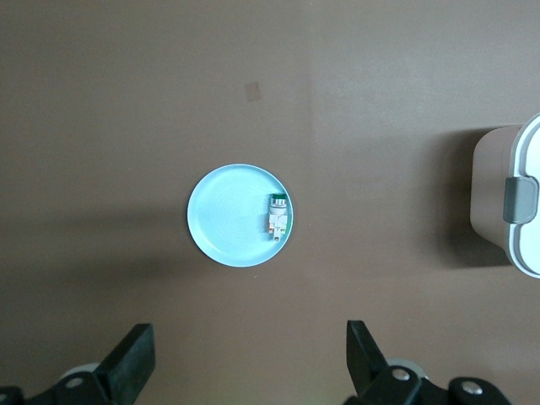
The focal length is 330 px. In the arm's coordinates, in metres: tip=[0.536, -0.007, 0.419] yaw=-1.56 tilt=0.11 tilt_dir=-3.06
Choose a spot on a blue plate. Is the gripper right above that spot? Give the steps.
Blue plate: at (229, 202)
Where the gripper would land: (265, 195)
Gap right in the image ≈ -0.063 m
Gap up in the image ≈ -0.010 m
Image right, in the arm's axes = (cos(yaw), sin(yaw)) = (cos(-1.56), sin(-1.56)) = (0.011, -1.000)
Image up, in the arm's axes = (-sin(yaw), cos(yaw)) = (1.000, 0.011)
Move = gap right × image right + gap up × image up = -0.063 × (0.011, -1.000) + (-0.010) × (1.000, 0.011) = (-0.011, 0.063) m
Goal = tip + move = (0.536, -0.007) + (-0.011, 0.063) = (0.525, 0.056) m
Distance to move = √((-0.011)² + 0.063²) = 0.064 m
Lined up (within 0.02 m)? 0.064 ≥ 0.02, so no
